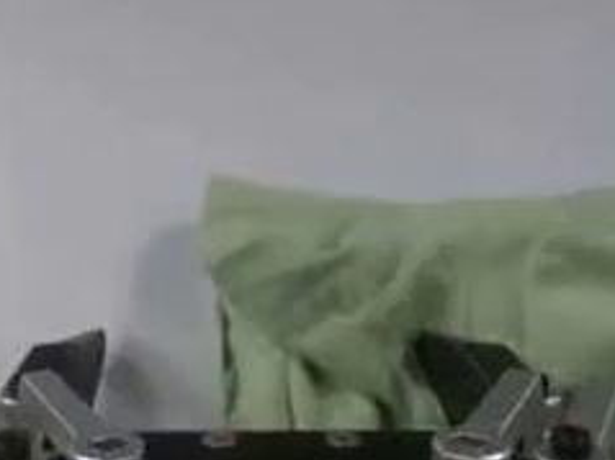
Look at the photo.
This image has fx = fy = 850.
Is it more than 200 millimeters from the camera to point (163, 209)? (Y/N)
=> Y.
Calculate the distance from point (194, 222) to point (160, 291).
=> 38 millimeters.
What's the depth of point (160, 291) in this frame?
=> 272 millimeters.
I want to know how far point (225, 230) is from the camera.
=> 284 millimeters.
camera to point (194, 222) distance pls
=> 301 millimeters.
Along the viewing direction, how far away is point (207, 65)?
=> 400 millimeters.
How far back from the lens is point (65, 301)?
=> 264 millimeters.
